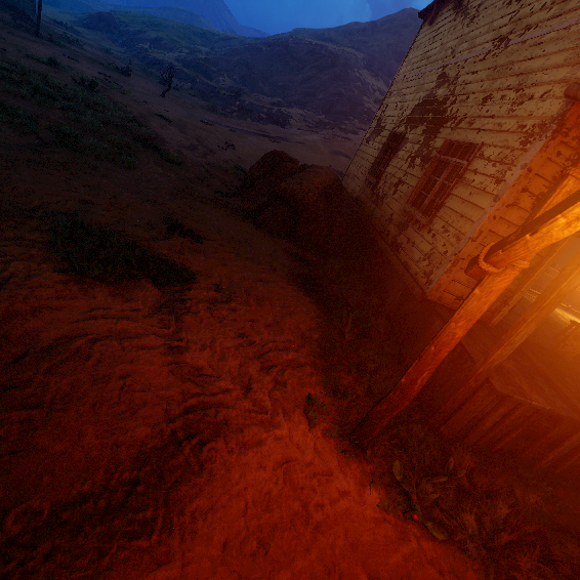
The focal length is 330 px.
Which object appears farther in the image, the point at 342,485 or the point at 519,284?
the point at 519,284

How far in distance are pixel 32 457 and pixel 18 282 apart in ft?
6.37

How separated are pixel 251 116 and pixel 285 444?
2950 cm

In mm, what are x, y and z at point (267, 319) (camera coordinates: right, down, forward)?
(-319, 414, 4624)

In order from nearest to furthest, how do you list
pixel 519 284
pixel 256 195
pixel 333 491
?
pixel 333 491 → pixel 519 284 → pixel 256 195

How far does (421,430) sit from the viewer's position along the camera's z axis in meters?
3.85

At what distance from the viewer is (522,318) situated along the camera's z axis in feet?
11.2

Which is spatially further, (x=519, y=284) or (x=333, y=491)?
(x=519, y=284)

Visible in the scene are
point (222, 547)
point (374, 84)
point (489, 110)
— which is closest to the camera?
point (222, 547)

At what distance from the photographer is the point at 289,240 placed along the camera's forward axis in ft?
26.4

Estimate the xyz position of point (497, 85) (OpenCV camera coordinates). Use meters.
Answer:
(3.55, -3.51, 5.79)

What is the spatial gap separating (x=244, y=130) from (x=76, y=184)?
57.0ft

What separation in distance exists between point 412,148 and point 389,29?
49.3m

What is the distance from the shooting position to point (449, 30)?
9033 millimetres

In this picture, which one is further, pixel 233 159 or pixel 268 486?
pixel 233 159

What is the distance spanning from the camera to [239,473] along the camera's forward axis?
8.43ft

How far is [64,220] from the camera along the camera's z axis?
4268mm

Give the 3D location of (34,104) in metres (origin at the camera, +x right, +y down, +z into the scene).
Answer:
(-6.52, -4.73, 8.21)

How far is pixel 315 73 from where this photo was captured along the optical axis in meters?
35.1

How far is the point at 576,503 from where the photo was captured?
4.21 metres

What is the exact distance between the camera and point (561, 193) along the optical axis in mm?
2220

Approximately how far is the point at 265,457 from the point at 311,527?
607 millimetres

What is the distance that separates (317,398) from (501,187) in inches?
151
